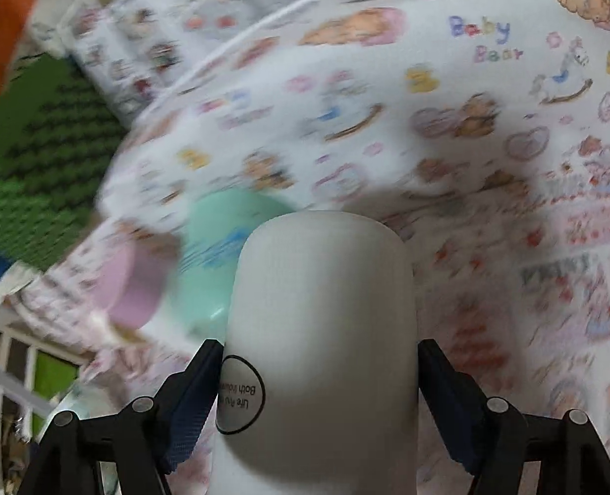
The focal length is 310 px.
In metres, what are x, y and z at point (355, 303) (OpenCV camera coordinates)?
(0.015, 0.017, 0.089)

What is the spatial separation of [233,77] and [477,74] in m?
0.116

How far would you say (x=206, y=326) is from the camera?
14.9 centimetres

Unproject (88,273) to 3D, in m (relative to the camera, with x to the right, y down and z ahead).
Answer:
(-0.237, 0.025, 0.272)

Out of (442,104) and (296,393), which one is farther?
(442,104)

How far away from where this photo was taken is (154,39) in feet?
0.575

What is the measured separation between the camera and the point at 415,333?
0.333 ft

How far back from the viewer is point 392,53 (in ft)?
0.362

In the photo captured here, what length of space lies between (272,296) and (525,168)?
18.5cm

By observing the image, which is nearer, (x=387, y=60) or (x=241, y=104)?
(x=387, y=60)

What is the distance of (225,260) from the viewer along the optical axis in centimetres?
15.0

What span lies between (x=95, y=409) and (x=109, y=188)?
0.885 feet

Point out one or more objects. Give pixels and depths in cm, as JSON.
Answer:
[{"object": "pale grey mug", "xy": [320, 374], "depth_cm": 7.8}]

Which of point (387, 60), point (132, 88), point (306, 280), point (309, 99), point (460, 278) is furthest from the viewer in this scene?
point (132, 88)

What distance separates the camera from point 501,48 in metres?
0.096

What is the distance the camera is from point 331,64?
0.385 feet

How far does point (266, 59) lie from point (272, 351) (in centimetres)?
11.6

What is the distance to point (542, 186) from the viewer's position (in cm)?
15.0
